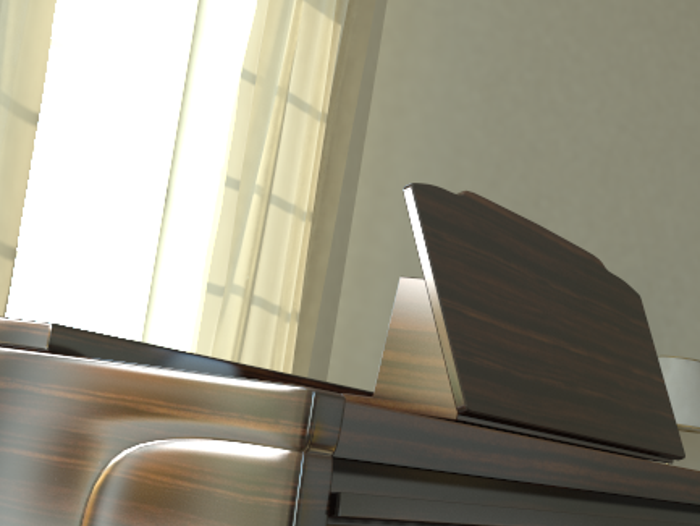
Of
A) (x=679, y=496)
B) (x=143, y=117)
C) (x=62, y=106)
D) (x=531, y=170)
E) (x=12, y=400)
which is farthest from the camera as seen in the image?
(x=531, y=170)

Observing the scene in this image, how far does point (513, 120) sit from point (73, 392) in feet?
12.4

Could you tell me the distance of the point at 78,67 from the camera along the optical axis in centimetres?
414

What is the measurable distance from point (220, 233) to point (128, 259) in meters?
0.55

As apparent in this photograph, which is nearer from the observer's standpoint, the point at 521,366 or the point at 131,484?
the point at 131,484

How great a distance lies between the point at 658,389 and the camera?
209cm

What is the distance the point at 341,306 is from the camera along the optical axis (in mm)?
4721

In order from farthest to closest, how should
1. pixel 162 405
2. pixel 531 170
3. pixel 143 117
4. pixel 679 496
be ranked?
pixel 531 170, pixel 143 117, pixel 679 496, pixel 162 405

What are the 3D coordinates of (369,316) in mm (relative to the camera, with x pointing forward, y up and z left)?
(4738, -176, -65)

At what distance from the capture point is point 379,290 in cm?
475

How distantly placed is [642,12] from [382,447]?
4.06m

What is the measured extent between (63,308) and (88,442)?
9.65 ft

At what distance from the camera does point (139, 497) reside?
121 cm

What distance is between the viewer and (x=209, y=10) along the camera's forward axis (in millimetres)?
4504

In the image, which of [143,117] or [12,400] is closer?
[12,400]

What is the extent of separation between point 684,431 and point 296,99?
69.1 inches

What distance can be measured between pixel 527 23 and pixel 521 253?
129 inches

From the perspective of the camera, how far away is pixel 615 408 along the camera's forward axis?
6.20 ft

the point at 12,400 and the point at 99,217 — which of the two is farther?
the point at 99,217

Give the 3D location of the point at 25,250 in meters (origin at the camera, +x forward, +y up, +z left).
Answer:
(4.01, 0.03, 0.87)

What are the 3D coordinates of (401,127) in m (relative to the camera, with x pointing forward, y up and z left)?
(4.82, 0.45, -0.18)

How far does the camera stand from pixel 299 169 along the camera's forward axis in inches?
164

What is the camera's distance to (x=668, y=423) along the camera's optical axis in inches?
81.4
